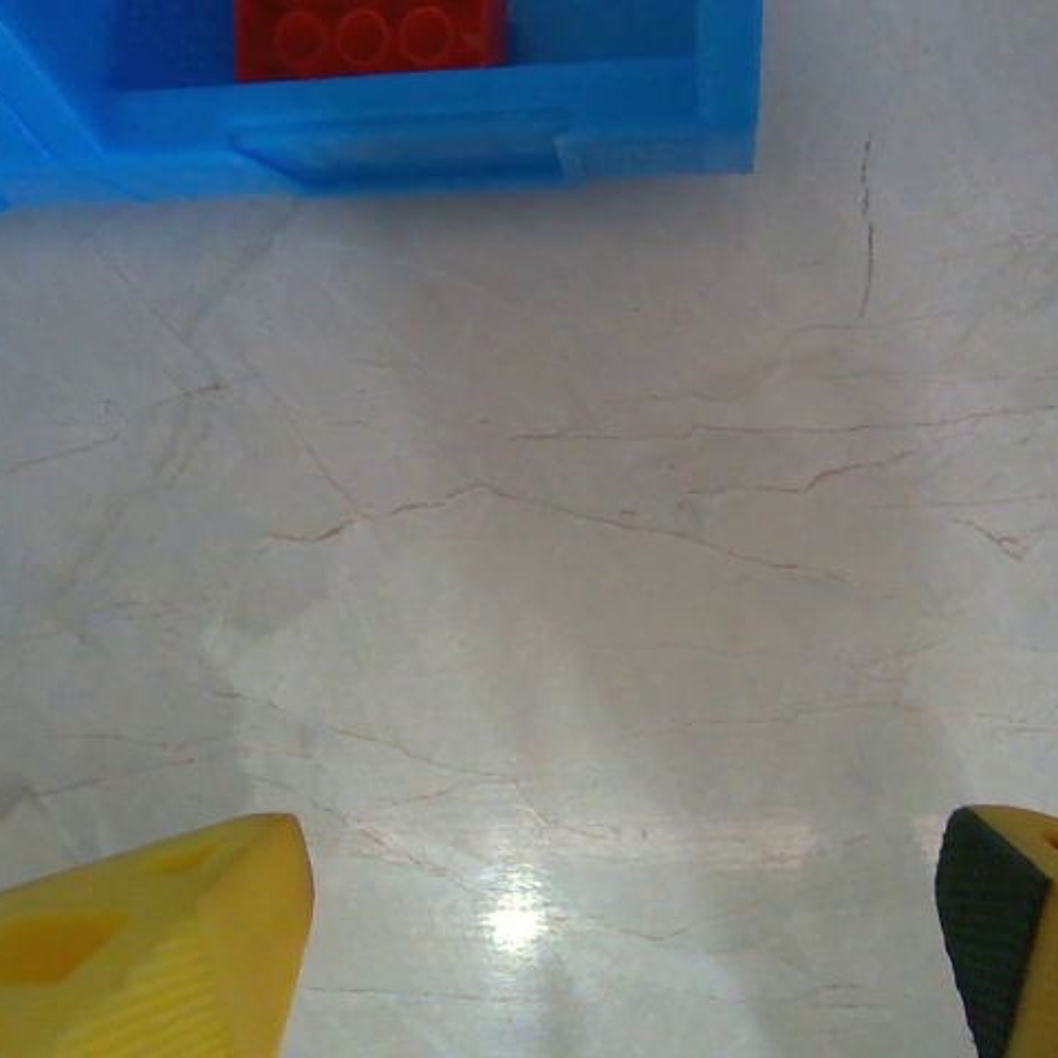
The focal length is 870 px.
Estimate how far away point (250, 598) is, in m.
0.256
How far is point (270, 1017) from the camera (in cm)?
8.4
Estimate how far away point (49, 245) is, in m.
0.252
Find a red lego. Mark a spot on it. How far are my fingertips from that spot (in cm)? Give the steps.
Where the fingertips would meet: pixel (625, 858), depth ≈ 9.3 cm
Red lego: pixel (285, 38), depth ≈ 21.0 cm
Forward = object depth - fingertip depth = 21.0 - 9.3 = 11.7 cm
Right of the fingertips ≈ -8.1 cm
Down from the fingertips ≈ -15.6 cm
Distance = √(forward² + right² + down²) = √(11.7² + (-8.1)² + (-15.6)²) = 21.1 cm
